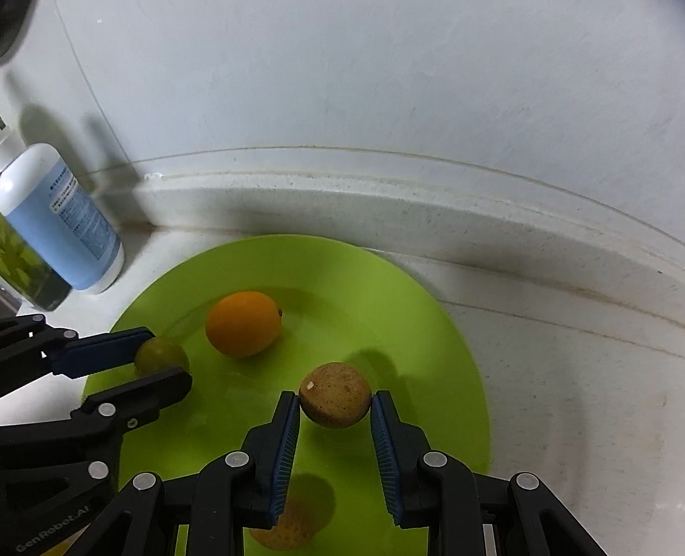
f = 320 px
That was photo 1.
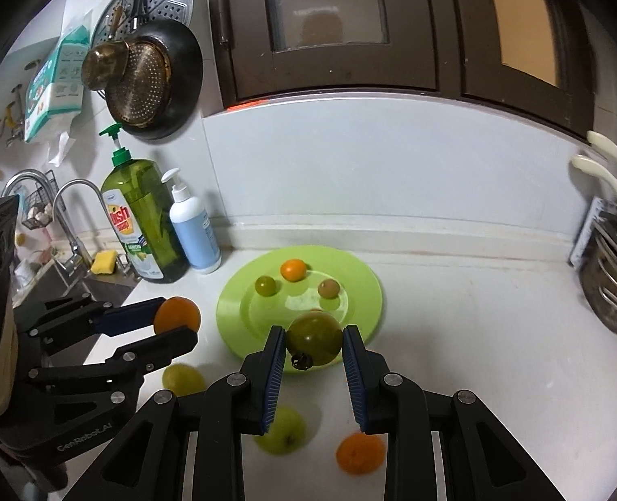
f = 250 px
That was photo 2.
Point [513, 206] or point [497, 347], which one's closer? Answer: point [497, 347]
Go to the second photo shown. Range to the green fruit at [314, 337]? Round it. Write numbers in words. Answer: four inches
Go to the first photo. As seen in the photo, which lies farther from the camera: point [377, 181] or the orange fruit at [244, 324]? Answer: point [377, 181]
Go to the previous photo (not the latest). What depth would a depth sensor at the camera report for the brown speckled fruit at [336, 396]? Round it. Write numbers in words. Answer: four inches
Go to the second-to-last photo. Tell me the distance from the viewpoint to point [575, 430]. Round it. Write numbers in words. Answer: five inches
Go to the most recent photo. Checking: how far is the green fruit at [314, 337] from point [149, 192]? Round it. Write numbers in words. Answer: fourteen inches
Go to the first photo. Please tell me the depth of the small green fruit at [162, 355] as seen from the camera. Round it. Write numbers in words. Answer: five inches
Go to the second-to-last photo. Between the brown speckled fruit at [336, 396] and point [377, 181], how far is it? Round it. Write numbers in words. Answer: five inches
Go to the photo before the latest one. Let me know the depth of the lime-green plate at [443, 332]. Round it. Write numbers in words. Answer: six inches
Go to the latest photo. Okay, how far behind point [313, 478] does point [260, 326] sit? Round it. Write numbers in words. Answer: six inches
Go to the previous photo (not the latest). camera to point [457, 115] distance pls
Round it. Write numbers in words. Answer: five inches
